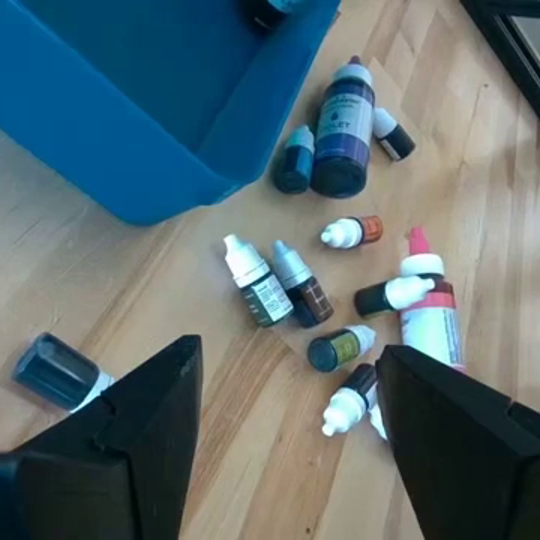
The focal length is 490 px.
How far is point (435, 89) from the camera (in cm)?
48.7
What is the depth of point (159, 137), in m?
0.162
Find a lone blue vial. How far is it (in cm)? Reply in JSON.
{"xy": [54, 369], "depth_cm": 16.9}
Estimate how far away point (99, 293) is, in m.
0.206
